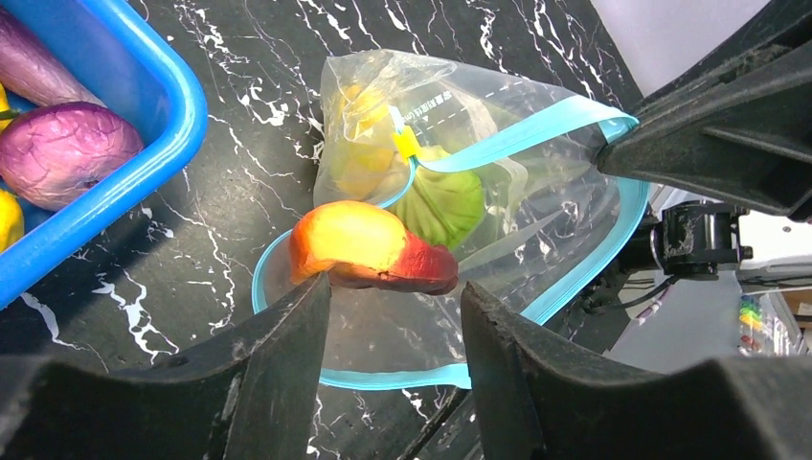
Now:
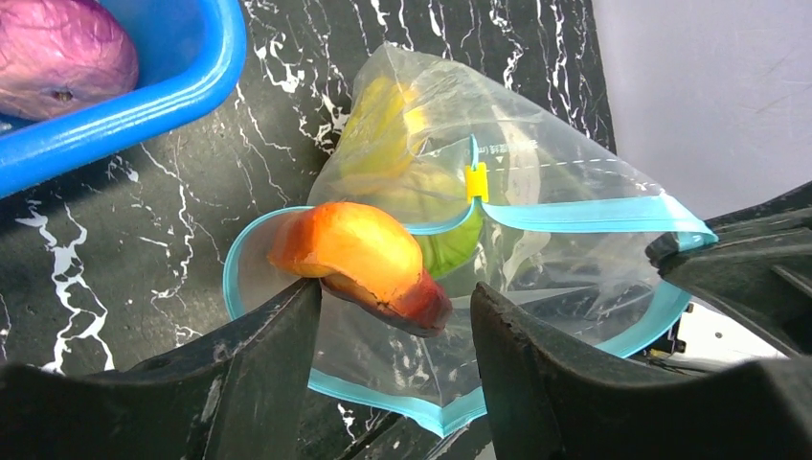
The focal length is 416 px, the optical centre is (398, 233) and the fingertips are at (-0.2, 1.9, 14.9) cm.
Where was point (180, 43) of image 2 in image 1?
[160, 115]
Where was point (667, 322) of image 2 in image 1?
[636, 218]
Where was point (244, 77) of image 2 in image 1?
[235, 125]
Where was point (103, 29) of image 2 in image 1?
[106, 123]
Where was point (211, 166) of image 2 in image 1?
[229, 207]
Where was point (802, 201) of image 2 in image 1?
[718, 60]
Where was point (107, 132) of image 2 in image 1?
[115, 199]
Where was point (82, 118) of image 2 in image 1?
[94, 194]
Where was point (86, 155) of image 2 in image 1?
[105, 220]
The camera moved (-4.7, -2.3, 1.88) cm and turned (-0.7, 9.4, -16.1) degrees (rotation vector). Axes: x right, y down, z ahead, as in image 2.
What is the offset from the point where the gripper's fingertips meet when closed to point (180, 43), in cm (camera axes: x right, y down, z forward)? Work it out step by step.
Match in image 1: (160, 115)
Lens distortion: small
With the camera's turn undone = (160, 115) rotated by (0.7, -9.4, 16.1) degrees = (109, 17)
Parallax in x = 109 - 180 = -71 px
Pixels from centre = 109 - 398 = -289 px
Depth = (focal length * move right - pixels from centre * move ahead) / parallax = (416 * (-4.7) - (-289) * 1.88) / (-71) = (-1955.2 - (-543.32)) / (-71) = -1411.88 / (-71) = 19.9 cm
Right of the camera ~ -10.5 cm
Down from the camera ~ -9.3 cm
From the fingertips = (right, down, depth) - fingertips = (-10.5, -9.3, 19.9) - (-0.2, 1.9, 14.9) = (-10.3, -11.2, 5.0) cm
Between the fingers? no
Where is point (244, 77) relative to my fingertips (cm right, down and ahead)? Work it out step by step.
Match in image 1: (235, 125)
Lens distortion: small
With the camera's turn undone = (235, 125) rotated by (0.7, -9.4, 16.1) degrees = (192, 57)
Parallax in x = 192 - 244 = -52 px
Pixels from centre = 192 - 398 = -206 px
Depth = (focal length * move right - pixels from centre * move ahead) / parallax = (416 * (-4.7) - (-206) * 1.88) / (-52) = (-1955.2 - (-387.28)) / (-52) = -1567.92 / (-52) = 30.2 cm
Right of the camera ~ -11.3 cm
Down from the camera ~ -11.5 cm
From the fingertips = (right, down, depth) - fingertips = (-11.3, -11.5, 30.2) - (-0.2, 1.9, 14.9) = (-11.1, -13.4, 15.3) cm
Between the fingers? no
